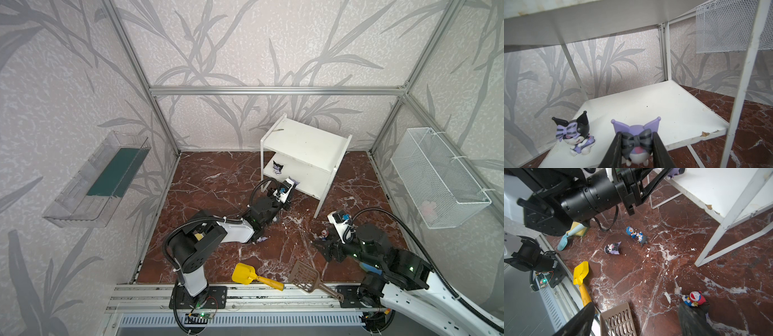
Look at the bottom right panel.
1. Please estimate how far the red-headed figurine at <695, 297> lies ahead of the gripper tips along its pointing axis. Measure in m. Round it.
0.09 meters.
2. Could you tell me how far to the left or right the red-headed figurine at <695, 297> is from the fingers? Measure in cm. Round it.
14 centimeters to the right.
